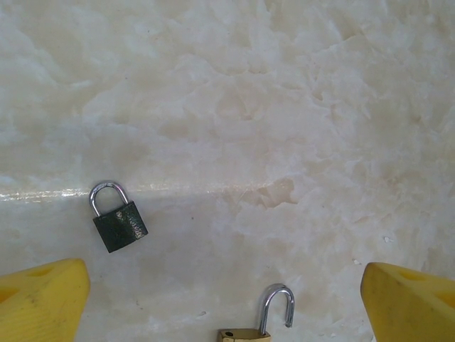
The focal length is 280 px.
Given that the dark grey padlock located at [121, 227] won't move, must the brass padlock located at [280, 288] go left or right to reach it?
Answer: left
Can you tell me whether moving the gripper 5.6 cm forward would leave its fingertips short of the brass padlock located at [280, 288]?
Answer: Yes.
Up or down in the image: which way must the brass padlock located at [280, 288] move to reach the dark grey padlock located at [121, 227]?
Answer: up
